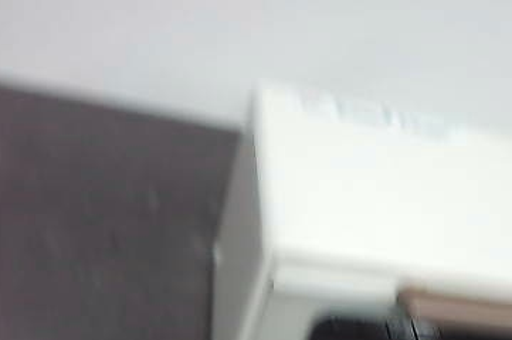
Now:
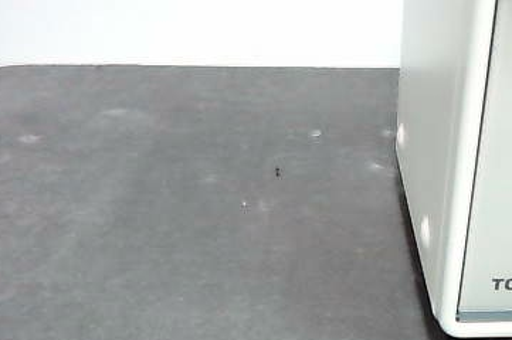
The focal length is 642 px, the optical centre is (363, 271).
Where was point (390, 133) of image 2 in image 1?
[215, 215]
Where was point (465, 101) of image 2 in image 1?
[244, 320]
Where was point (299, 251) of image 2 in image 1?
[123, 331]
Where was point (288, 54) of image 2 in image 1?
[140, 94]
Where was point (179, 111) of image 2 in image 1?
[31, 147]
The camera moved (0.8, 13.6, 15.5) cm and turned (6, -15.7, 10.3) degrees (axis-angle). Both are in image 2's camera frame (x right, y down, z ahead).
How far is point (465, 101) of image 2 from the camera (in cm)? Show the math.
Match in image 1: (244, 320)
Lens distortion: small
Corrected for the turn = (244, 320) rotated by (-6, 15.7, -10.3) degrees = (437, 392)
Shift in y = 392 - 101 = 291 px
Pixels from centre = 392 - 271 = 121 px
Depth = (focal length * move down - pixels from centre * move ahead) / shift = (642 * 13.6 - 121 * 15.5) / 291 = (8731.2 - 1875.5) / 291 = 6855.7 / 291 = 23.6 cm
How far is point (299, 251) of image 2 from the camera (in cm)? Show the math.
Match in image 1: (123, 331)
Lens distortion: small
Corrected for the turn = (123, 331) rotated by (-6, 15.7, -10.3) degrees = (326, 419)
Shift in y = 419 - 251 = 168 px
Pixels from centre = 419 - 271 = 148 px
Depth = (focal length * move down - pixels from centre * move ahead) / shift = (642 * 13.6 - 148 * 15.5) / 168 = (8731.2 - 2294) / 168 = 6437.2 / 168 = 38.3 cm
